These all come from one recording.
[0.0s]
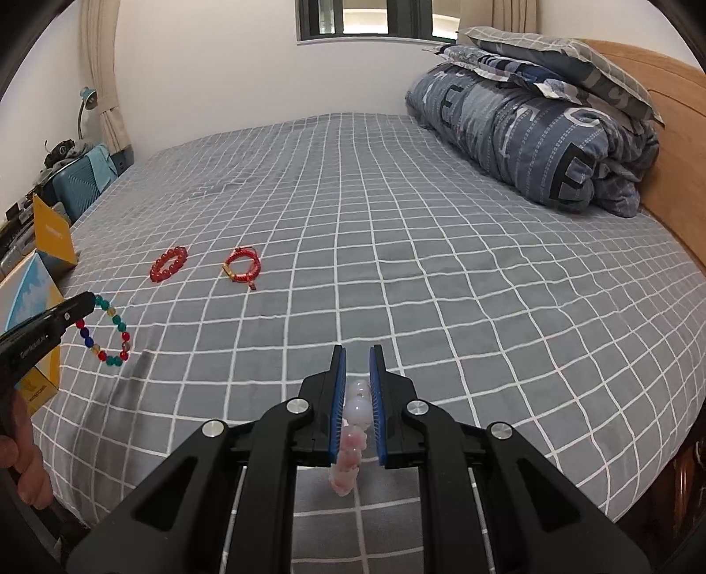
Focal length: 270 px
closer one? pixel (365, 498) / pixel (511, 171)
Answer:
pixel (365, 498)
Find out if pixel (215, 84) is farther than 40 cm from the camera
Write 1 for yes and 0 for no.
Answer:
1
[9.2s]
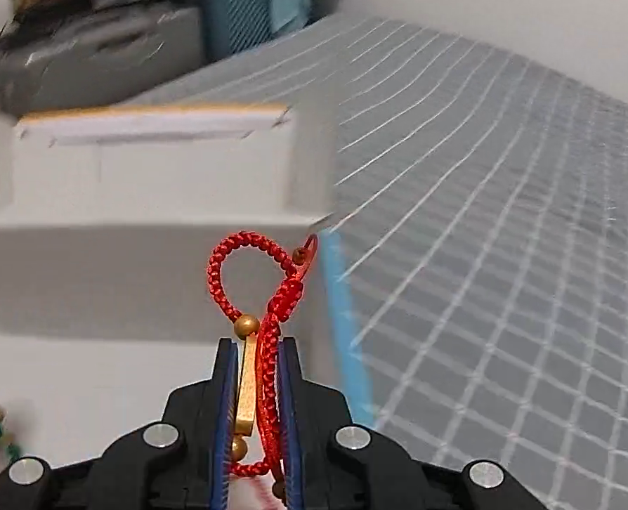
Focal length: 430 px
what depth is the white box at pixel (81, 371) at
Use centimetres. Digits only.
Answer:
29.3
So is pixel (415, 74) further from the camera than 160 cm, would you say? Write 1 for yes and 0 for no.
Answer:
0
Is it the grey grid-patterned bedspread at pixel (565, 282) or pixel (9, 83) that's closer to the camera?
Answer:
grey grid-patterned bedspread at pixel (565, 282)
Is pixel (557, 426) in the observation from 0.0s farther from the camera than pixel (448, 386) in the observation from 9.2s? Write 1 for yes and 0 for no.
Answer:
0
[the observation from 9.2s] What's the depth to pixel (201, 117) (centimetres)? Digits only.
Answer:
45.8
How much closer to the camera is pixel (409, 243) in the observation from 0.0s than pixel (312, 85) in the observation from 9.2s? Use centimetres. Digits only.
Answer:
44.6
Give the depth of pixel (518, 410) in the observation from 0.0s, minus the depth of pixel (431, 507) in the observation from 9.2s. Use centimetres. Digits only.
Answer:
10.7
